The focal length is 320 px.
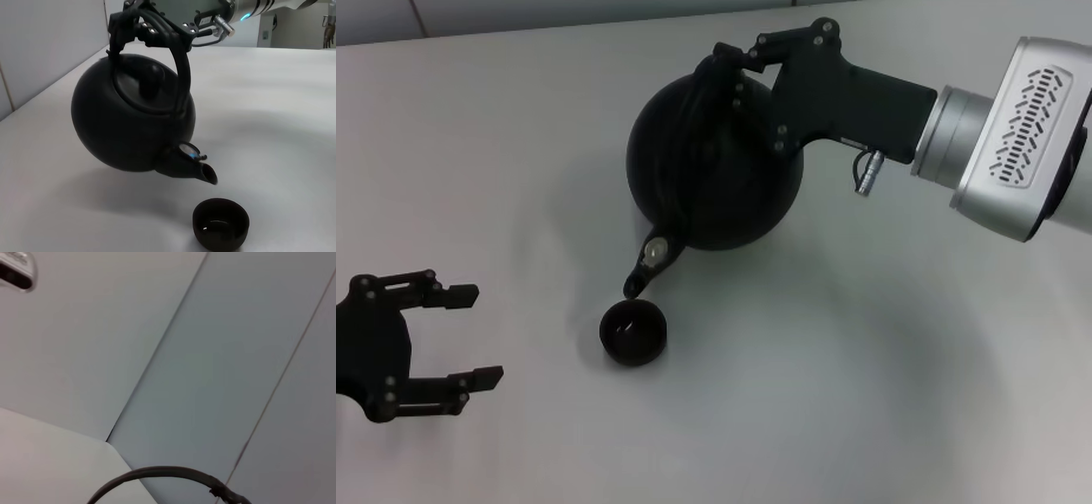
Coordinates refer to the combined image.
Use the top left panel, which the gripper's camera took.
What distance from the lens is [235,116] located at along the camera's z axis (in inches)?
20.27

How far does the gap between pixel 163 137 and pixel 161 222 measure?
10.1cm

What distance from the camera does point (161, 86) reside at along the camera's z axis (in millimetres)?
297

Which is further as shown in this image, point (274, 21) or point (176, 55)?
point (274, 21)

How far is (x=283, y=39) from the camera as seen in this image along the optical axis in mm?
2034

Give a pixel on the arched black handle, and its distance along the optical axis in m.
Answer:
[176,52], 0.267 m

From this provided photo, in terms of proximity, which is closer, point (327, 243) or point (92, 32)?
point (327, 243)

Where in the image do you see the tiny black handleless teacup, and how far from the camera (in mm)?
[220, 223], 322 mm

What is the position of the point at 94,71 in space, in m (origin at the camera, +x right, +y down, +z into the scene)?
(-0.066, -0.052, 0.302)

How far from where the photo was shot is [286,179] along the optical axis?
0.38 m

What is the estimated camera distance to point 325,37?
2286mm

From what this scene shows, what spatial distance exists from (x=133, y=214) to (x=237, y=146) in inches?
7.02

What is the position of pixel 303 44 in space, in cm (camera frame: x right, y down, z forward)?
(92.3, -55.0, 215.0)

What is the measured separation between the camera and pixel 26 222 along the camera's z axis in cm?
34.2

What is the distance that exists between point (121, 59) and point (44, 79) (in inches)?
15.51

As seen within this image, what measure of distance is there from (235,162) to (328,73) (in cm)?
37.2

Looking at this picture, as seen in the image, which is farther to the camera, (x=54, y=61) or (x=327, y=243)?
(x=54, y=61)

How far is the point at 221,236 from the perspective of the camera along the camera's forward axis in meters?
0.31

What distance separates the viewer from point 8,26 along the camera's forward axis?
536 mm

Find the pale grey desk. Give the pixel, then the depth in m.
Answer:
[274,110], 0.526 m
